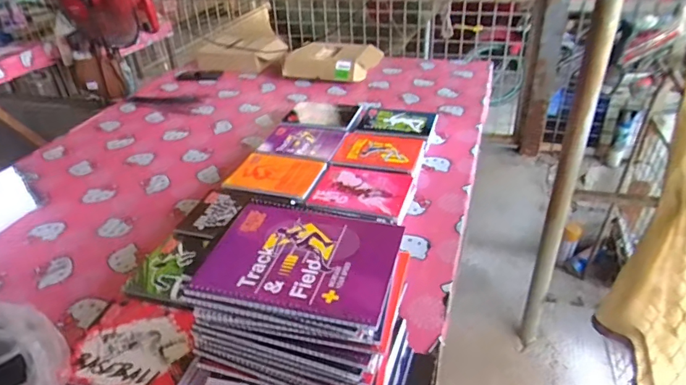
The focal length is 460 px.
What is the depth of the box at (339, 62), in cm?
167.8
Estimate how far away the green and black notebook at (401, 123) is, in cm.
122.5
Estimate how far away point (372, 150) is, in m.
1.117
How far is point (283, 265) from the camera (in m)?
0.483
